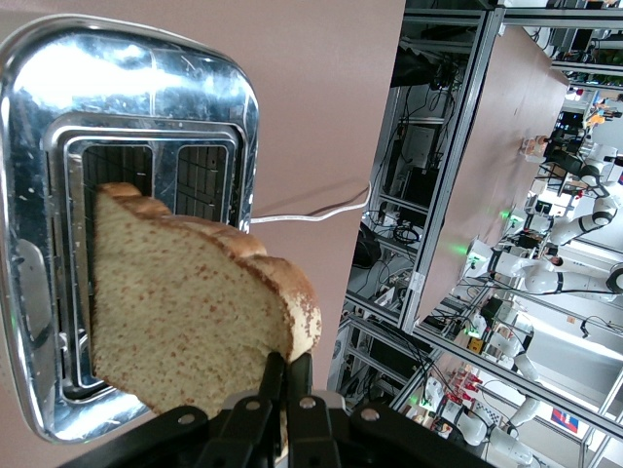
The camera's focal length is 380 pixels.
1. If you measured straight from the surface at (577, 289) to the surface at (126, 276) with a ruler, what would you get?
1.960 metres.
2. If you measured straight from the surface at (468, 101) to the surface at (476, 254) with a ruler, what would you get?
0.945 metres.
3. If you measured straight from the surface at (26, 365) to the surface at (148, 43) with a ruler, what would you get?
0.170 metres.
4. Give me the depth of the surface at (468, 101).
1.177 metres.
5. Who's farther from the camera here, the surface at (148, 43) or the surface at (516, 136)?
The surface at (516, 136).
